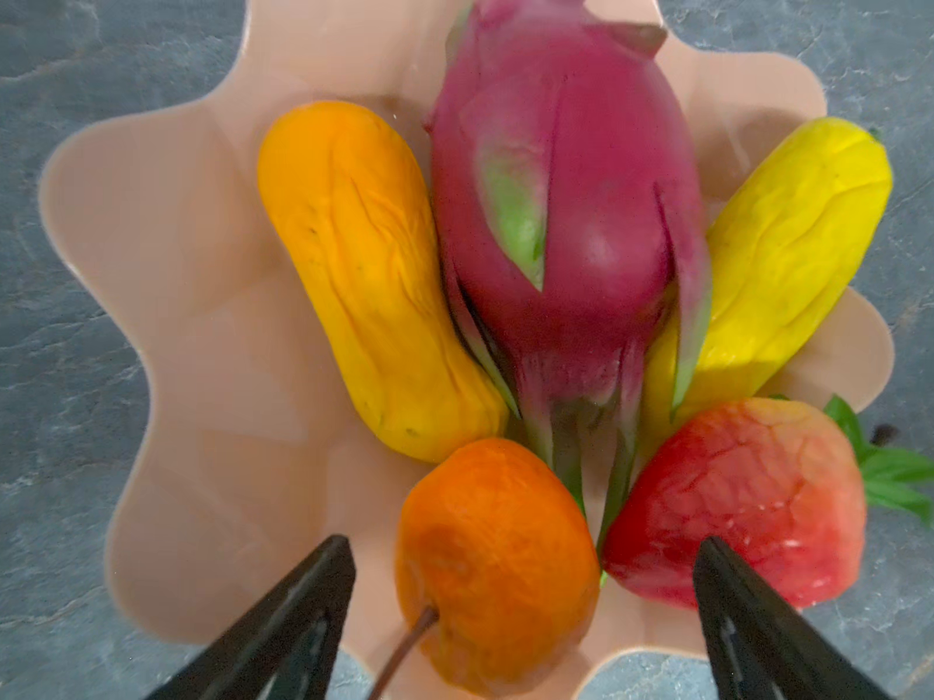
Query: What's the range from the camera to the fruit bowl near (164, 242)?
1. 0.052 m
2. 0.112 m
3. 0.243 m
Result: 2
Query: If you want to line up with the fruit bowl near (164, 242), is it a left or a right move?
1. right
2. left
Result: 2
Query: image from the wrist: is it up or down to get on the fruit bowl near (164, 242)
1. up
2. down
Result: 1
